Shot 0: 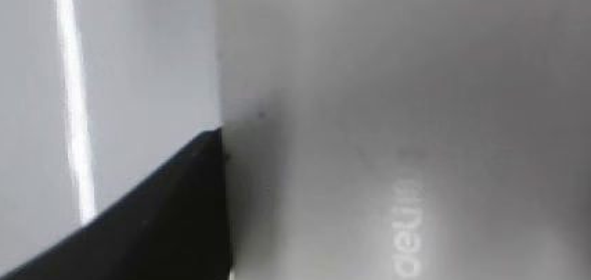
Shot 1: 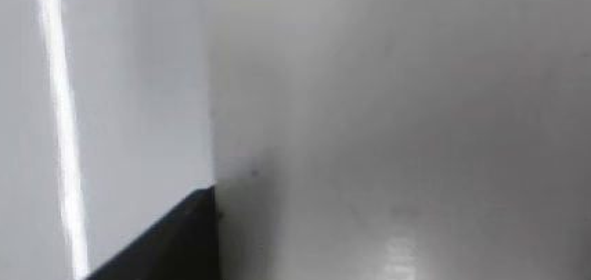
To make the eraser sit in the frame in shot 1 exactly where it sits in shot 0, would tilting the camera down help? yes
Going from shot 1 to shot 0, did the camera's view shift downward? yes
